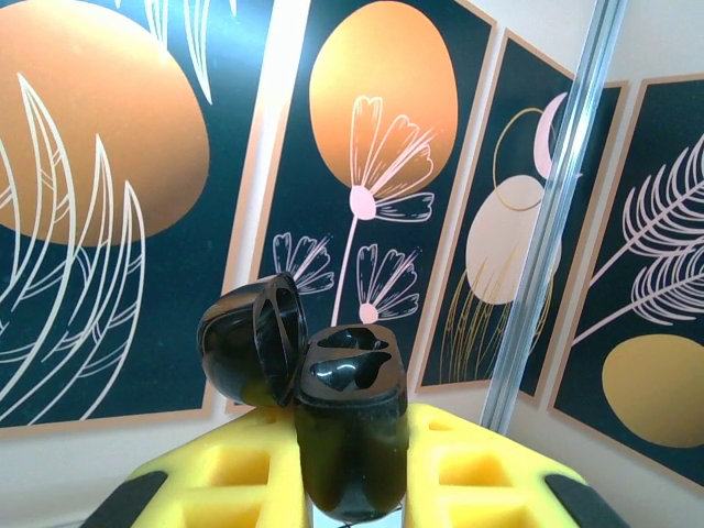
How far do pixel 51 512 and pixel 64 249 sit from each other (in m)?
0.297

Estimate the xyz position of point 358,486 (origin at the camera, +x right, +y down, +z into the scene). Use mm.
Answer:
(1, 36, 71)

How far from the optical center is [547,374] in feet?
2.797

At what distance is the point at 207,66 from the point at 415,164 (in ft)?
1.059

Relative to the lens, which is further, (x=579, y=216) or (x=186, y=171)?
(x=579, y=216)

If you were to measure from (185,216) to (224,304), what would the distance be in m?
0.439

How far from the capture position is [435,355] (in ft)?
2.583

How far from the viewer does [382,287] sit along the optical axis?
678mm

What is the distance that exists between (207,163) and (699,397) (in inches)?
30.70

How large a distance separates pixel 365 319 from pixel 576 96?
598 mm

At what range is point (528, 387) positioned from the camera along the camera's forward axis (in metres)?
0.881

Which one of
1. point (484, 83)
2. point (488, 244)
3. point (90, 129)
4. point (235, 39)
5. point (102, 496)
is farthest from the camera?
point (488, 244)

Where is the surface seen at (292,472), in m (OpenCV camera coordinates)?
(-0.009, 0.030, 0.064)

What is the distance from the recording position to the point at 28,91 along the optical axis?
1.265ft

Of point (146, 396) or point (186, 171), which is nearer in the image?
point (186, 171)

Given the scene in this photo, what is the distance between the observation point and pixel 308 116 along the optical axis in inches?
21.29

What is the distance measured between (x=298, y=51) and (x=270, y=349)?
50.9cm

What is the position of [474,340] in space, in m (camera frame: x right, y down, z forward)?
(0.242, 0.143, 0.843)

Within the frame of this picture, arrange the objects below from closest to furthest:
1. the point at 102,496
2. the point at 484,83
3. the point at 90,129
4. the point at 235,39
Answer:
the point at 90,129 → the point at 235,39 → the point at 102,496 → the point at 484,83

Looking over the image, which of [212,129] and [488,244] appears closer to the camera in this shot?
[212,129]

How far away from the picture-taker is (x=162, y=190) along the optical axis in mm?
468

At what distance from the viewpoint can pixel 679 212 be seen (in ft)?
2.288

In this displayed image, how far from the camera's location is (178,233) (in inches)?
19.22
